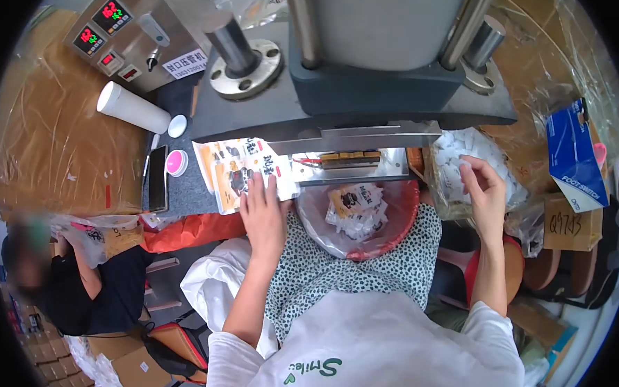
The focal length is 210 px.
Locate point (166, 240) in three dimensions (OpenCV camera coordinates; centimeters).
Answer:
(-48.8, 16.2, 59.7)

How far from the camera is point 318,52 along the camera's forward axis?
0.266 feet

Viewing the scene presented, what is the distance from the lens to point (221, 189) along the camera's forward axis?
0.389m

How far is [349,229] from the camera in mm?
732

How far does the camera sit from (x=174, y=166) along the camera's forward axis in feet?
1.325

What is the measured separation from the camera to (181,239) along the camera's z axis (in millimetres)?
566

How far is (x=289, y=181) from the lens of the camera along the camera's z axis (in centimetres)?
39.1

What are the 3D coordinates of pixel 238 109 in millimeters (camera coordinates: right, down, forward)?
(-45, -53, 122)

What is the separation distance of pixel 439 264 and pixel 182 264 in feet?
4.843

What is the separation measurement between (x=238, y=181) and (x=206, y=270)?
36.0cm

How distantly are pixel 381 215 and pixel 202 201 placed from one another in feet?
1.795

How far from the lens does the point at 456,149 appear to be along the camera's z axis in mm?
308

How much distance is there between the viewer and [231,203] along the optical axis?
39.2cm

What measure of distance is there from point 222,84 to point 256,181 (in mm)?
271

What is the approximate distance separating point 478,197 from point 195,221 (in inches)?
27.10

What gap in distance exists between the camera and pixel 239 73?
0.118m

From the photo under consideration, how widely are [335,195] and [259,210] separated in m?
0.380

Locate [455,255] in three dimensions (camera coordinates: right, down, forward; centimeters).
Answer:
(54.7, 23.5, 63.9)

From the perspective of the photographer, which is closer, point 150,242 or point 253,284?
point 253,284
